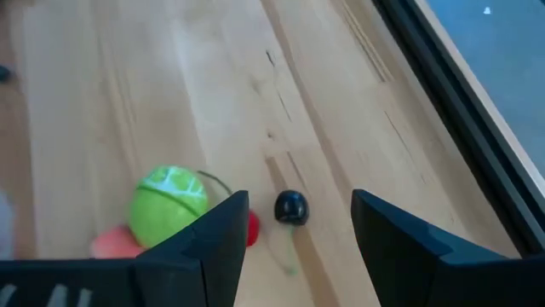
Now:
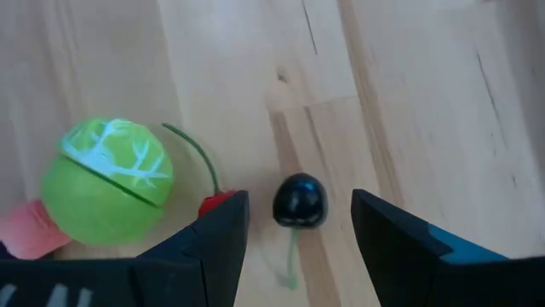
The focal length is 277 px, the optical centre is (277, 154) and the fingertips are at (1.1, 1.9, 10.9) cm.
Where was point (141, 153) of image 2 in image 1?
[191, 183]
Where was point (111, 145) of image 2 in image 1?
[174, 179]
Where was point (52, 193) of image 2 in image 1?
[136, 213]
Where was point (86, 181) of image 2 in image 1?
[160, 200]
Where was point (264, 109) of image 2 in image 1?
[260, 156]
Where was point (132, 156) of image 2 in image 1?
[186, 184]
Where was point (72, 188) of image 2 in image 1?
[150, 206]
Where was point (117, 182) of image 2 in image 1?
[178, 199]
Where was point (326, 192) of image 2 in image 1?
[307, 201]
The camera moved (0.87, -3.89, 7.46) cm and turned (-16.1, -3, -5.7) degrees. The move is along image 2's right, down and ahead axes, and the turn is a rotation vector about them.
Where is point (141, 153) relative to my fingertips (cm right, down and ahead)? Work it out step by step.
Same point in image 1: (191, 183)
Lens distortion: small
Without the rotation = (191, 183) rotated by (16.1, 3, 5.7) degrees = (207, 97)
Parallax in x = 207 - 141 = 66 px
Pixels from centre = 207 - 277 = -70 px
Depth = (focal length * move right - pixels from centre * move ahead) / parallax = (277 * 0.87 - (-70) * 7.46) / 66 = (240.99 - (-522.2)) / 66 = 763.19 / 66 = 11.6 cm
Right of the camera = (x - centre x) * depth / focal length = (141 - 277) * 11.6 / 277 = -5.7 cm
Down from the camera = (y - centre y) * depth / focal length = (153 - 154) * 11.6 / 277 = 0.0 cm
From the fingertips = (right, down, depth) - fingertips = (-5.7, 0.0, 11.6) - (1.1, 1.9, 10.9) = (-6.8, -1.9, 0.7) cm
Between the fingers? no
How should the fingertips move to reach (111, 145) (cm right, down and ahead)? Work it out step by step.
Same point in image 1: (174, 179)
Lens distortion: small
Without the rotation = (174, 179) rotated by (16.1, 3, 5.7) degrees = (190, 91)
Parallax in x = 190 - 111 = 79 px
Pixels from centre = 190 - 277 = -87 px
Depth = (focal length * move right - pixels from centre * move ahead) / parallax = (277 * 0.87 - (-87) * 7.46) / 79 = (240.99 - (-649.02)) / 79 = 890.01 / 79 = 11.3 cm
Right of the camera = (x - centre x) * depth / focal length = (111 - 277) * 11.3 / 277 = -6.8 cm
Down from the camera = (y - centre y) * depth / focal length = (145 - 154) * 11.3 / 277 = -0.4 cm
From the fingertips = (right, down, depth) - fingertips = (-6.8, -0.4, 11.3) - (1.1, 1.9, 10.9) = (-7.9, -2.3, 0.4) cm
Between the fingers? no
